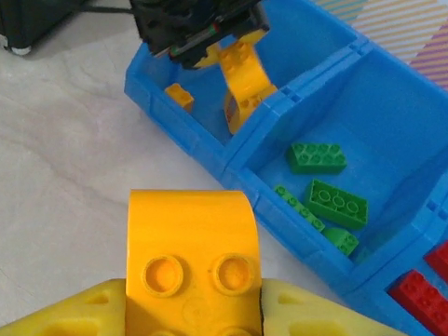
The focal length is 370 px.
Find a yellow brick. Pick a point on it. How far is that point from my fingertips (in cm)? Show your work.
Where the fingertips would meet: at (192, 301), depth ≈ 9.3 cm
Yellow brick: at (194, 271), depth ≈ 8.3 cm
Forward = object depth − fingertip depth = 8.3 − 9.3 = -1.0 cm
Right of the fingertips ≈ 0.0 cm
Down from the fingertips ≈ -1.1 cm
Distance = √(forward² + right² + down²) = √((-1.0)² + 0.0² + (-1.1)²) = 1.5 cm
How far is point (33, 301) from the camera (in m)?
0.294
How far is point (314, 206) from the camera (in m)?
0.382
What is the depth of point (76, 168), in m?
0.375
